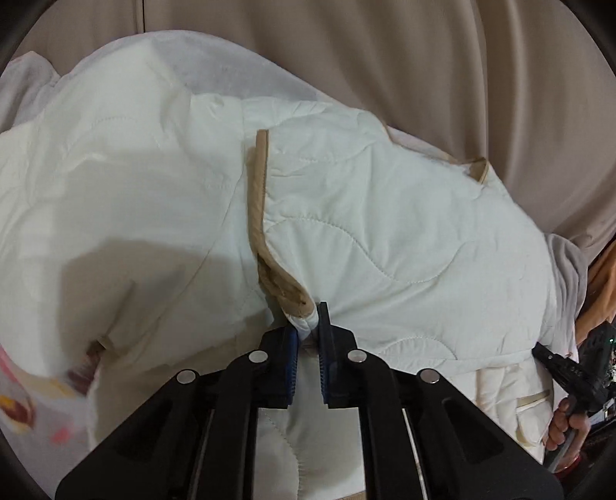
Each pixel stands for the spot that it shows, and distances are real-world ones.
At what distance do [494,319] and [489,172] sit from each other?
0.723ft

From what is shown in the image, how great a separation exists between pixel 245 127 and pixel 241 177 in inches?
2.16

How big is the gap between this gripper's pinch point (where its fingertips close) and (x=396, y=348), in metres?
0.063

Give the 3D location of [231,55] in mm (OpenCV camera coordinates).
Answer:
(-75, -199, 171)

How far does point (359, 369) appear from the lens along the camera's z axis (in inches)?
2.77

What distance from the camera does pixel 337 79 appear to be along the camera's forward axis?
0.739 feet

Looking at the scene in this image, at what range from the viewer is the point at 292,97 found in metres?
0.226

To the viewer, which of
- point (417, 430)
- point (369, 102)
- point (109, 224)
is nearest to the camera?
point (417, 430)

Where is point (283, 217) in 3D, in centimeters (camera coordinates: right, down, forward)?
(-1.3, -2.0, 14.3)

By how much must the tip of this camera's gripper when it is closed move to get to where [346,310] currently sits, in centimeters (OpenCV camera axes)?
(2.4, 0.0, 0.2)

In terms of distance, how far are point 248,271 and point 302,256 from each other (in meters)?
0.032

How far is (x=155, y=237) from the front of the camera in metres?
0.112

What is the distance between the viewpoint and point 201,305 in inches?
4.42

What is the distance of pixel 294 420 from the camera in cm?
9.8

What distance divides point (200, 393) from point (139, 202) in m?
0.110

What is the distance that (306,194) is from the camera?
15.6cm

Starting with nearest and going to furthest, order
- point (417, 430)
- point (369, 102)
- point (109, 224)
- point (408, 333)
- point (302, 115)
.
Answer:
point (417, 430) < point (109, 224) < point (408, 333) < point (302, 115) < point (369, 102)

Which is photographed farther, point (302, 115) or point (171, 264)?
point (302, 115)

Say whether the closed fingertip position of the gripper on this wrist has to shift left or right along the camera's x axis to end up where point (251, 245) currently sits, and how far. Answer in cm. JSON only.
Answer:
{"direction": "left", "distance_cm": 3.0}

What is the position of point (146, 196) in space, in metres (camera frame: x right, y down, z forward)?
(-0.094, -0.032, 0.115)

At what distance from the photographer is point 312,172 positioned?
0.164 meters

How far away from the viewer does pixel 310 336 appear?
10.9 cm

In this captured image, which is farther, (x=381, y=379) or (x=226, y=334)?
(x=226, y=334)

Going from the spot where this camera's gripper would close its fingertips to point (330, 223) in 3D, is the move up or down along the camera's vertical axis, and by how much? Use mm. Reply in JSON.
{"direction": "up", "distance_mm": 52}

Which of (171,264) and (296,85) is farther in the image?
(296,85)

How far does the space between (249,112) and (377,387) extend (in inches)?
8.29

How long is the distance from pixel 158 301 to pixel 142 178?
76 mm
